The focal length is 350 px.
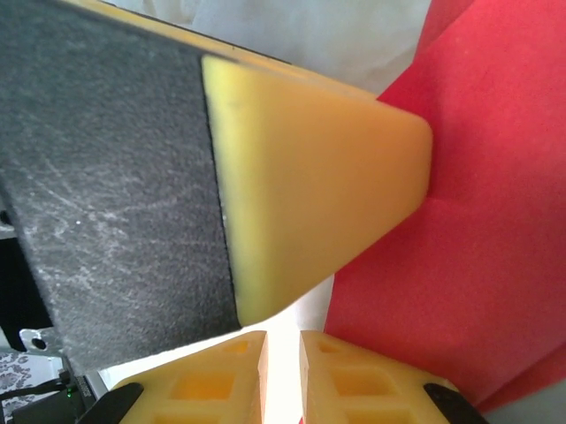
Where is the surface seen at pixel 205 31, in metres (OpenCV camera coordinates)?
(-0.026, -0.062, 0.116)

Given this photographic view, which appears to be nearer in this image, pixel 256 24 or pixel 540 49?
pixel 540 49

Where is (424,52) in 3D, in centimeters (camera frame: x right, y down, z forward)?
(2.6, -3.0, 6.4)

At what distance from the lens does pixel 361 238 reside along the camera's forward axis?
58 millimetres

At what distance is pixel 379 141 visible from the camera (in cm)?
5.2

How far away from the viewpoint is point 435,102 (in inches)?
2.57

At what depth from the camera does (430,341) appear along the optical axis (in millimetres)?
70

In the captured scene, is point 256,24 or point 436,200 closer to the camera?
point 436,200

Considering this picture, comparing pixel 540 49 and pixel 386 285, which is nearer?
pixel 540 49

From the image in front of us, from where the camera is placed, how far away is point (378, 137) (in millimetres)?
51

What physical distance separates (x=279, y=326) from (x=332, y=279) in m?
0.03

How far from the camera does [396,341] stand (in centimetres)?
7.6

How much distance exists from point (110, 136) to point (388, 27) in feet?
0.19

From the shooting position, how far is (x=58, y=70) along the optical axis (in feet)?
0.10

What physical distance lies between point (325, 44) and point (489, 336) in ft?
0.23

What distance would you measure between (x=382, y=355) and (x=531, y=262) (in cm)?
3.7

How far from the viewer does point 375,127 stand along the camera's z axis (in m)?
0.05
